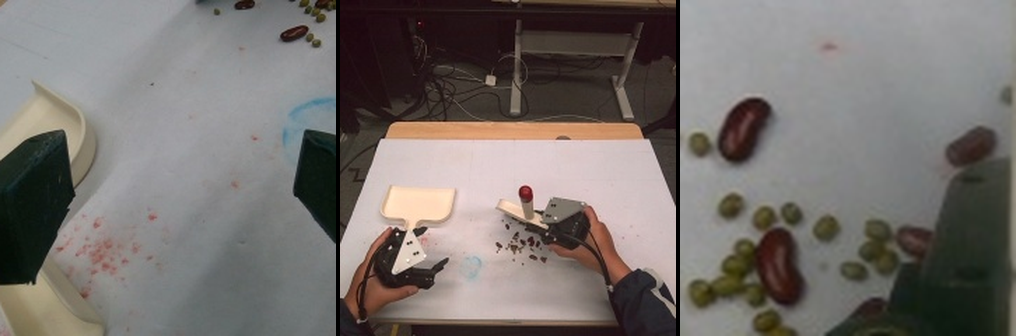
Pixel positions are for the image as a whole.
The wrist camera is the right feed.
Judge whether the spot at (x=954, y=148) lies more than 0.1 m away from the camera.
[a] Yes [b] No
a
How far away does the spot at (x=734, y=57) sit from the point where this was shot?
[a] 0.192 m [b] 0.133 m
a
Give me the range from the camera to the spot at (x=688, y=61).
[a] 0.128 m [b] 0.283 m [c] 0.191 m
c
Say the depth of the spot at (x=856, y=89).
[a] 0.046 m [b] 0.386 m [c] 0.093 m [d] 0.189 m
d
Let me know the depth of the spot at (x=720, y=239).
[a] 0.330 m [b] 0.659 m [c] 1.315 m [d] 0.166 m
d
